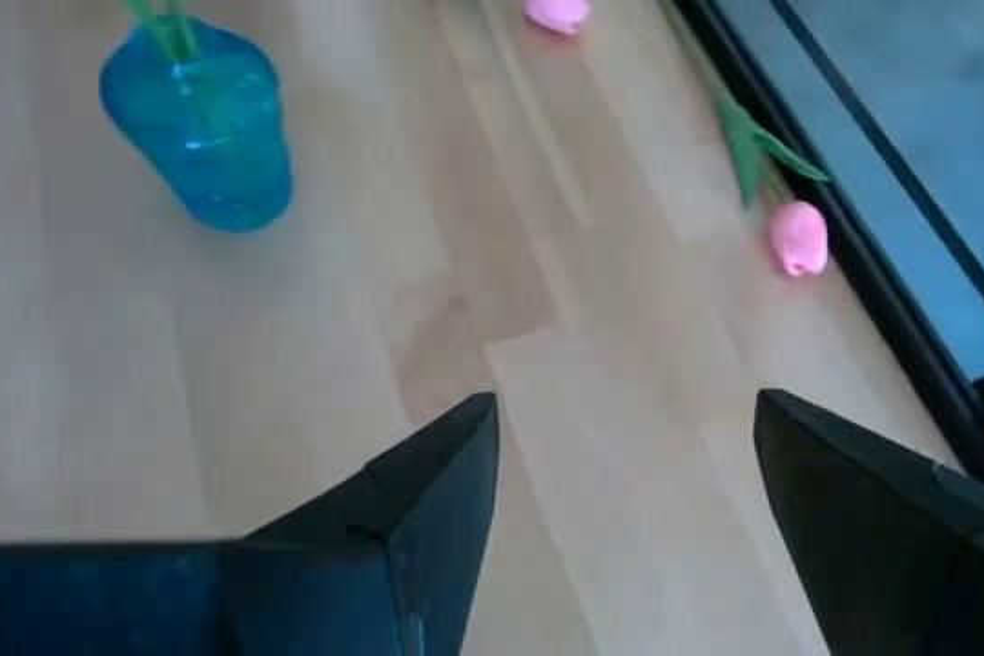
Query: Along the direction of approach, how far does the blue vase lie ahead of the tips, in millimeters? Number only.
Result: 168
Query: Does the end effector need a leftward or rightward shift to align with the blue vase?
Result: left
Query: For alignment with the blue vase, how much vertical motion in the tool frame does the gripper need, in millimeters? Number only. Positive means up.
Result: +48
